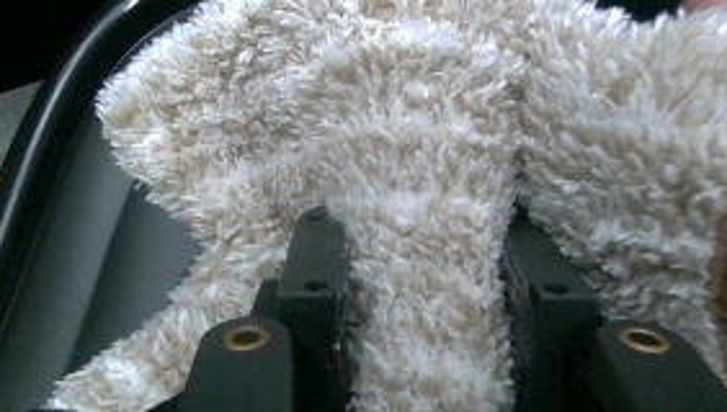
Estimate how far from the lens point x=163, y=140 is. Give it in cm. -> 11.5
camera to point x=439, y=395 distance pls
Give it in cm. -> 8.1
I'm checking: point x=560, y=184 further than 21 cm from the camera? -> No.
